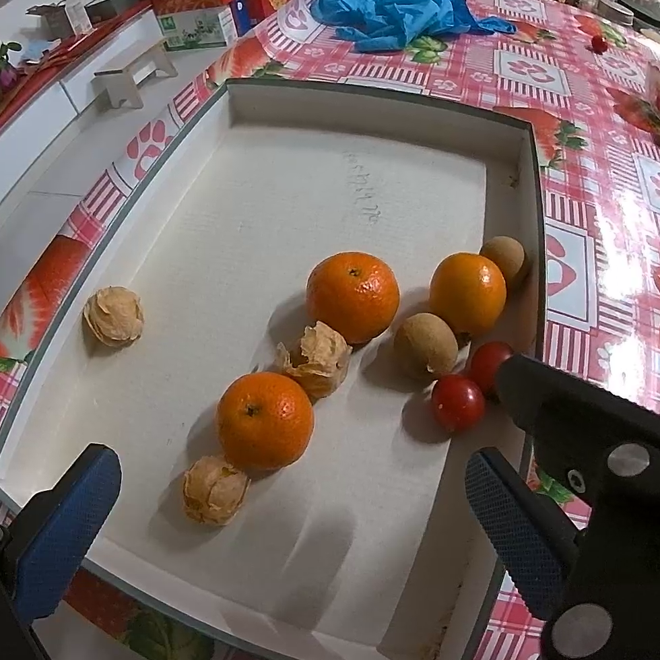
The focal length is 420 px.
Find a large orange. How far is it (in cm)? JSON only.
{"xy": [351, 291], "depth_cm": 16.0}
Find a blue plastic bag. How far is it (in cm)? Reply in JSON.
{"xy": [381, 21], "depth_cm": 32.2}
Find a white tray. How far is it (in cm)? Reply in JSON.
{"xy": [355, 565], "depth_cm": 14.2}
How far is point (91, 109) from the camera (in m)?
1.33
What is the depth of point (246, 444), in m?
0.14
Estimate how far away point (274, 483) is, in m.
0.16
